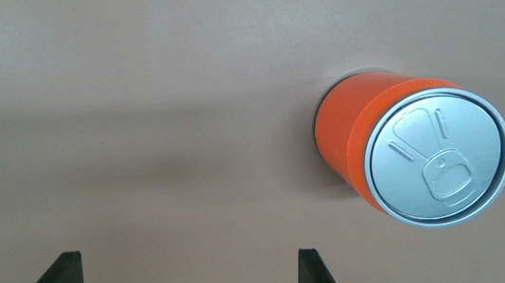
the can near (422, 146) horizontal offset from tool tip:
Right: 247 millimetres
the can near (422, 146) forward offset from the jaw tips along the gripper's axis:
247 millimetres
